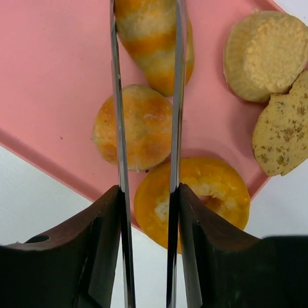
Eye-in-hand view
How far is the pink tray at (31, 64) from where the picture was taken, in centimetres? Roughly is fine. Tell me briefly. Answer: Close to 21 centimetres.
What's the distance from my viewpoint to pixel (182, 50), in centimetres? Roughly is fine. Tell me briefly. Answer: It's 18 centimetres away.
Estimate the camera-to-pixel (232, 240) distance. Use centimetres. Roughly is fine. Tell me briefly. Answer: The depth is 7 centimetres.
